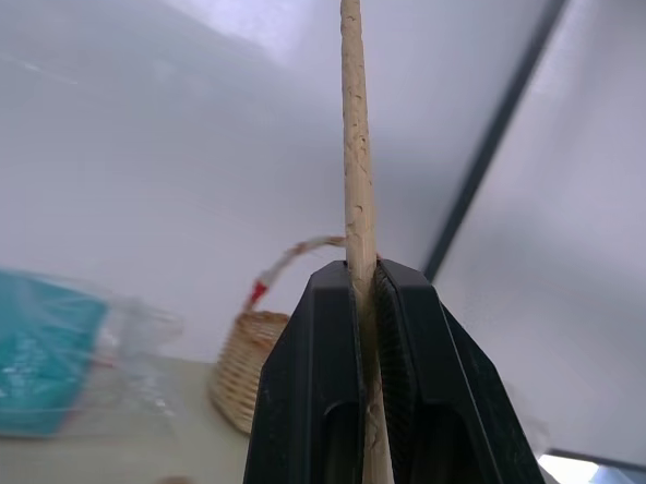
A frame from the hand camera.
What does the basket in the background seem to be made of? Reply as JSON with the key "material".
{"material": "woven wicker or straw"}

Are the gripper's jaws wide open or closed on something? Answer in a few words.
Closed on a thin stick

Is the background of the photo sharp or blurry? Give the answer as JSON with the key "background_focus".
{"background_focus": "blurry"}

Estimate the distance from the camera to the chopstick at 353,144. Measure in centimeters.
Approximately 10.5cm.

